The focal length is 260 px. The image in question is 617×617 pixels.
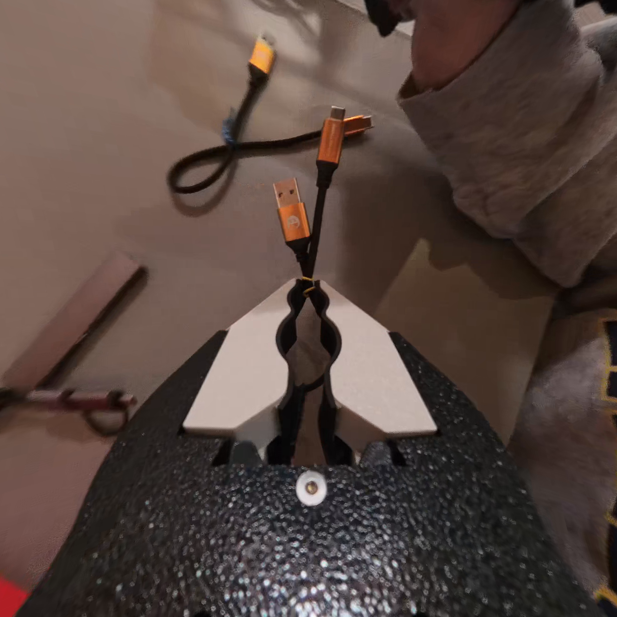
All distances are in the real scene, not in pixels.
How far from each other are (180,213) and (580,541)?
32.9 cm

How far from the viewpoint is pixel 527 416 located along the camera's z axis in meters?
0.193

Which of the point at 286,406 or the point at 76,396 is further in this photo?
the point at 76,396

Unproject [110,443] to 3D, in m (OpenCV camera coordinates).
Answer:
(-0.129, 0.087, 0.168)

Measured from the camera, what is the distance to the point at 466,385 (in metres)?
0.192

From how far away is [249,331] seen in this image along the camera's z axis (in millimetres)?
95

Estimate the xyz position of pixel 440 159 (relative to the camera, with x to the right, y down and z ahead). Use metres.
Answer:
(0.086, -0.098, 0.169)

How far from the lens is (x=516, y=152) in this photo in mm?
142

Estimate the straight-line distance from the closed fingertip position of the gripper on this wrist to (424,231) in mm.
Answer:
110

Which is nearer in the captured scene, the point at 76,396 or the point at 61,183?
the point at 76,396

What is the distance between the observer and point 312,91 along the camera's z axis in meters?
0.203

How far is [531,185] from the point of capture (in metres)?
0.147

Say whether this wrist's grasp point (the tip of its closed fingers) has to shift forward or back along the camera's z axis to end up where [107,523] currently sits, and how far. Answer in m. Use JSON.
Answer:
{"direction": "back", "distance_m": 0.104}

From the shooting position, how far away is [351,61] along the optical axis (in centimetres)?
20.7

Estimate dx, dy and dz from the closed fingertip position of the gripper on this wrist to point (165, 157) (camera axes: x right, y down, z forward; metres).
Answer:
(-0.105, -0.094, 0.037)

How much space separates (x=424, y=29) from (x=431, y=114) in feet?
0.117

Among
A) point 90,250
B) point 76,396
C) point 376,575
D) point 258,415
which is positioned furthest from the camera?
point 90,250

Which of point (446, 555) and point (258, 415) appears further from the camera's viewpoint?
point (258, 415)

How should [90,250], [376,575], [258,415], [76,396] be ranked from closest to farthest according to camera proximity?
[376,575], [258,415], [76,396], [90,250]

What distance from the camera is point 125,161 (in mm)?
186

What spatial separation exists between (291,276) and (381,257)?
0.228ft

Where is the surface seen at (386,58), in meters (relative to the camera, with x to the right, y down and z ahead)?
(0.064, -0.204, 0.210)

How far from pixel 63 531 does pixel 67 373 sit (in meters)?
0.096

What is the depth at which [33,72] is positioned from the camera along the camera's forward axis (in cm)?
18.6

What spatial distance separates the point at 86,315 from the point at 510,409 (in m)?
0.304

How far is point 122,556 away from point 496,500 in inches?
2.68

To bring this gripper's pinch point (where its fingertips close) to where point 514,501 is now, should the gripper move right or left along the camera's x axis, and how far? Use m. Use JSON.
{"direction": "right", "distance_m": 0.041}
